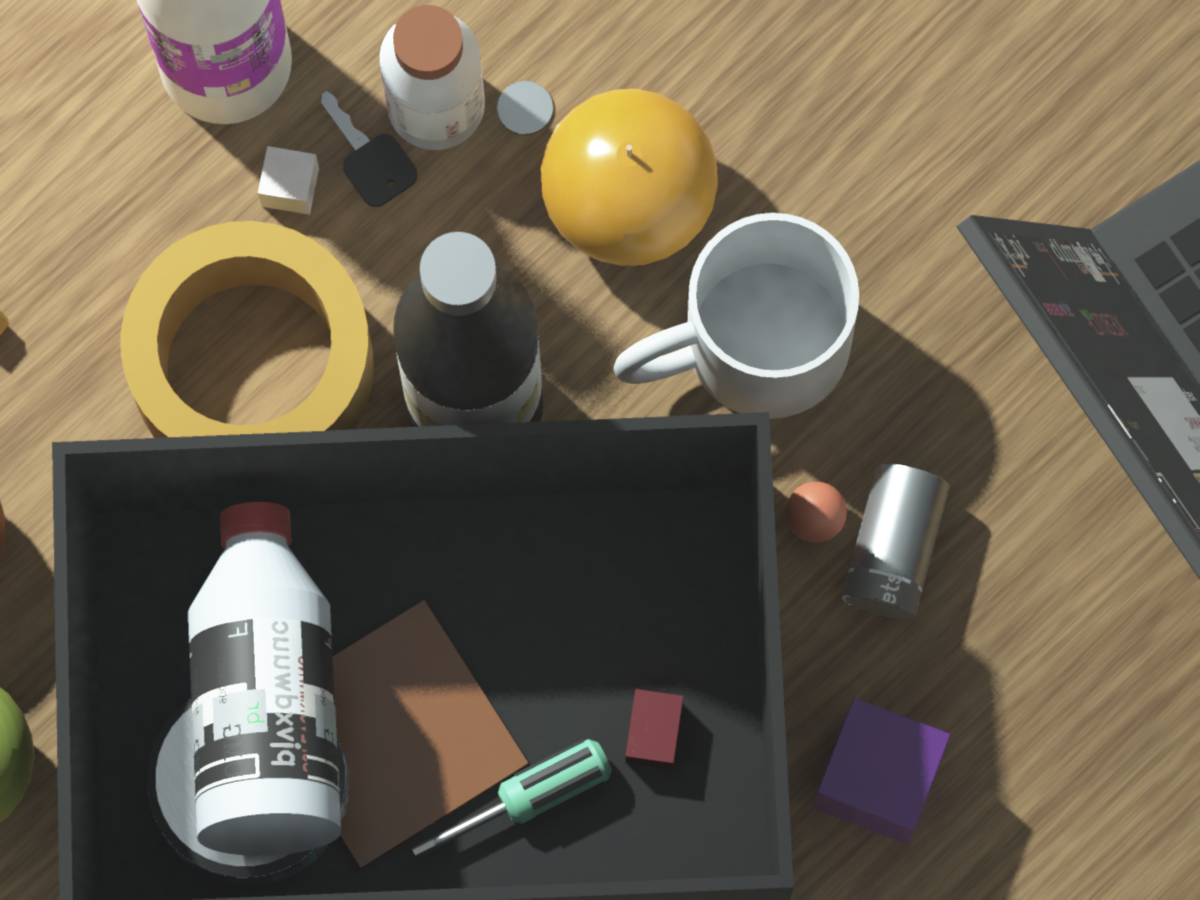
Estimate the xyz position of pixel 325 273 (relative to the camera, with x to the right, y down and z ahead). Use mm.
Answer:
(-120, -77, 2125)

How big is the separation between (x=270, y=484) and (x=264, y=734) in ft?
0.443

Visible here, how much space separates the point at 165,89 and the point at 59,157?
5.7cm

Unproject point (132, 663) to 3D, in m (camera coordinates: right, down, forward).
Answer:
(-0.205, 0.093, 2.132)

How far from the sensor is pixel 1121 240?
7.098 feet

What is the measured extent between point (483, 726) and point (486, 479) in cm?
10.8

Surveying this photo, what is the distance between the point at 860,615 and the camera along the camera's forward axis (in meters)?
2.138

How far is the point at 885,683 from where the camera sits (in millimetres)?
2131

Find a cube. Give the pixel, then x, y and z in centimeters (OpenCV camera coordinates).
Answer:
[881,771], at (12.0, 13.7, 207.7)

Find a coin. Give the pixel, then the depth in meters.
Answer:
(525, 108), 2.189 meters

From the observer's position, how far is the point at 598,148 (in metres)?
2.114

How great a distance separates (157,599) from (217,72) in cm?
23.3

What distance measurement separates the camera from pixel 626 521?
214.5 cm

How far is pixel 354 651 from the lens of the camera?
6.980 ft

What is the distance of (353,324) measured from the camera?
212.0 centimetres

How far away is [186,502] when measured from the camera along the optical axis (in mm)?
2132
